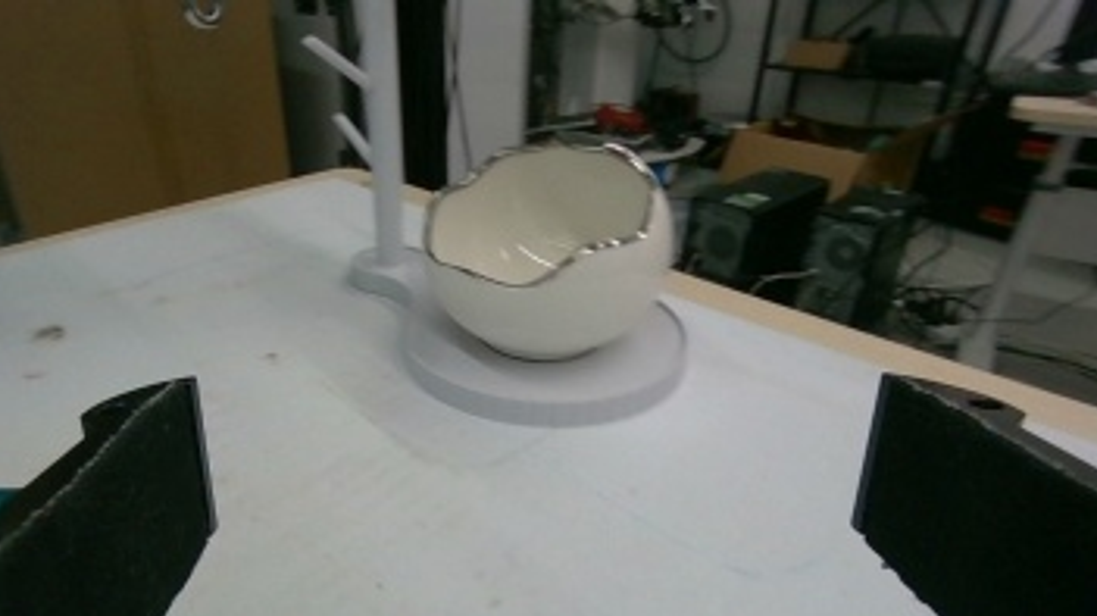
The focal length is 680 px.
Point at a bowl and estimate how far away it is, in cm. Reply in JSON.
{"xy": [548, 242], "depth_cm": 41.9}
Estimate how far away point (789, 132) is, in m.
2.72
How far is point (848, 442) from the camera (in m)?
0.33
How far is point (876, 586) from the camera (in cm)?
25.5
